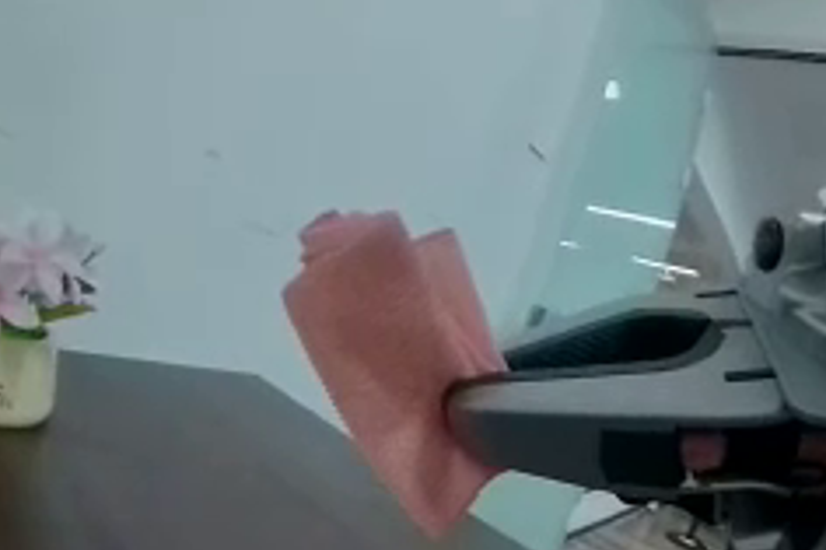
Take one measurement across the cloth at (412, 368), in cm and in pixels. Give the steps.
Physical span ≈ 10.2 cm
Edge pixels: (344, 215), (471, 500)
Apparent span = √((471 - 344)² + (500 - 215)²) = 312 px
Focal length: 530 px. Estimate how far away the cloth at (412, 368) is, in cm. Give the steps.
Distance = focal length × physical span / apparent span = 530 × 10.2 / 312 = 17.3 cm
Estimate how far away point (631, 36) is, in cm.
160.7
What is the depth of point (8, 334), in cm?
38.0
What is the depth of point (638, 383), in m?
0.15
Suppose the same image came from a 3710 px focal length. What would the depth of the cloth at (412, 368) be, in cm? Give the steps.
Distance = focal length × physical span / apparent span = 3710 × 10.2 / 312 = 121.3 cm
